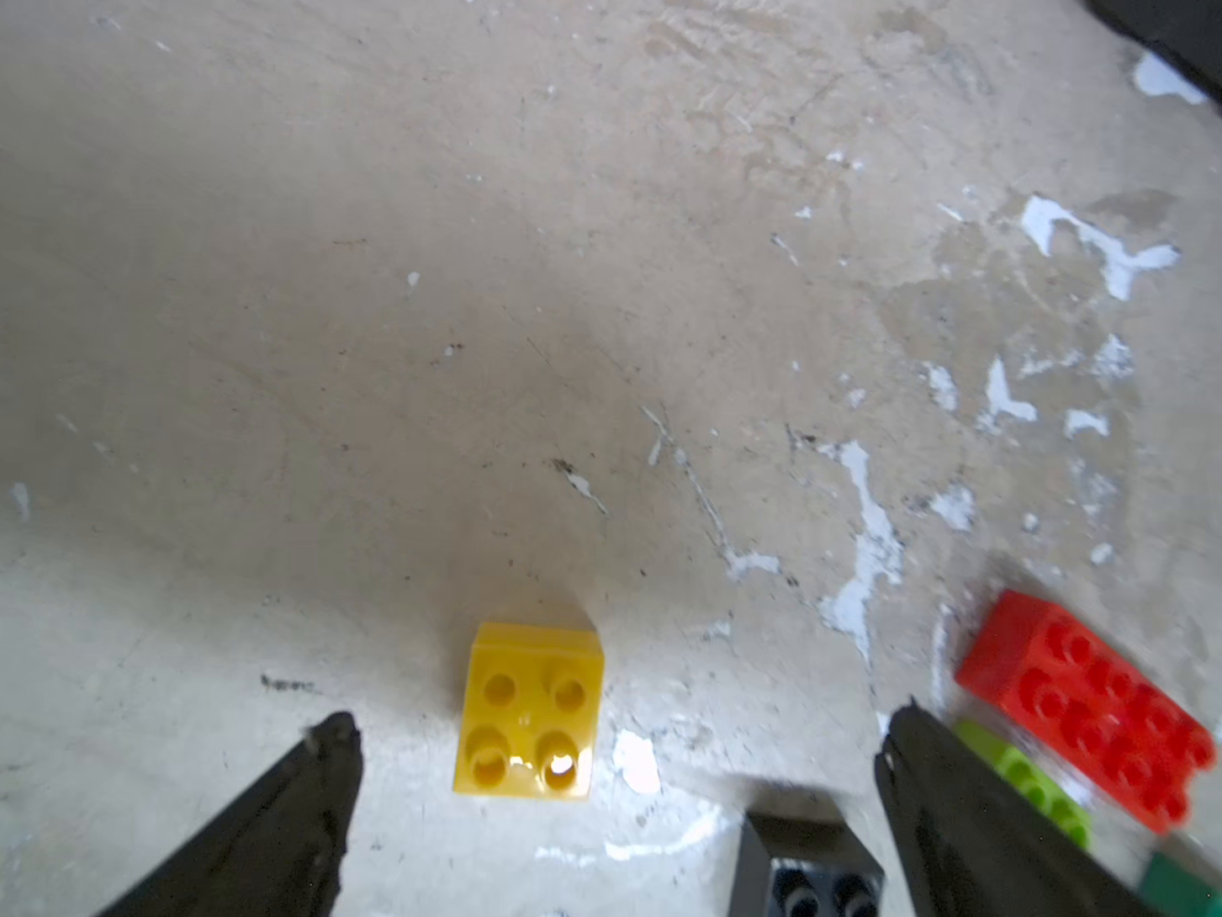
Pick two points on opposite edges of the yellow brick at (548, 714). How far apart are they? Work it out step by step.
Physical size ≈ 3.1 cm
Endpoints: (463, 705), (598, 720)
Size in pixels = √((598 − 463)² + (720 − 705)²) = 136 px
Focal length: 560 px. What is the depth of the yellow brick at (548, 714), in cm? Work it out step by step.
Distance = focal length × physical size / size in pixels = 560 × 3.1 / 136 = 12.8 cm
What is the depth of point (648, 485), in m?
0.159
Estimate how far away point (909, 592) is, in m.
0.170
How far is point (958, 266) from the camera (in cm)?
17.7
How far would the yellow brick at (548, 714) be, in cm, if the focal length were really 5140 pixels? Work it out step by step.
Distance = focal length × physical size / size in pixels = 5140 × 3.1 / 136 = 117.2 cm
